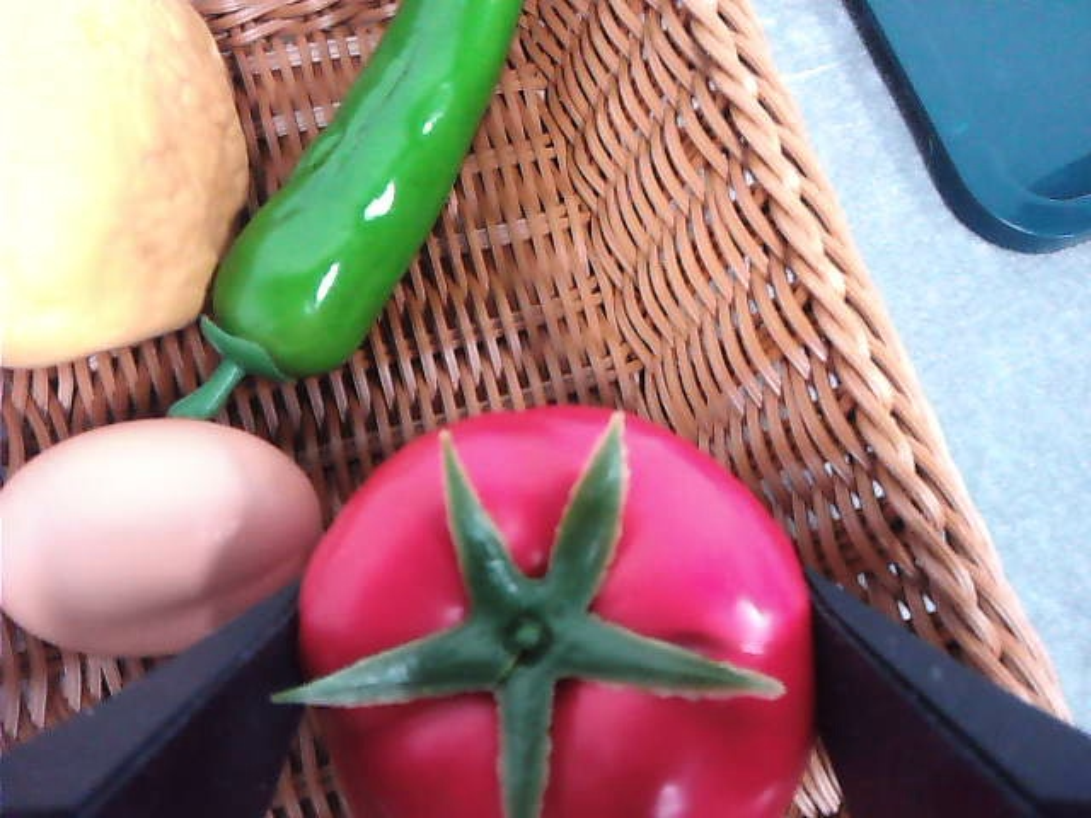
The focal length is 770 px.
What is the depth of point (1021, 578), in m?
0.188
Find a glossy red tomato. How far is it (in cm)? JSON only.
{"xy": [554, 564], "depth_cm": 10.5}
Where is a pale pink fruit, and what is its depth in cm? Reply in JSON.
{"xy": [145, 537], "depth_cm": 13.5}
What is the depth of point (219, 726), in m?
0.091
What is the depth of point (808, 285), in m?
0.138
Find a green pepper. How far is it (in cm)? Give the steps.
Pixel: (367, 190)
Endpoints: (292, 174), (416, 251)
Size in the image = √((416 − 292)² + (251 − 174)²) = 146 px
Real size ≈ 3.0 cm
Distance = focal length × real size / size in the image = 770 × 3.0 / 146 = 15.8 cm
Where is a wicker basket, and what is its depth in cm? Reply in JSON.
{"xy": [716, 256], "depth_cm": 15.7}
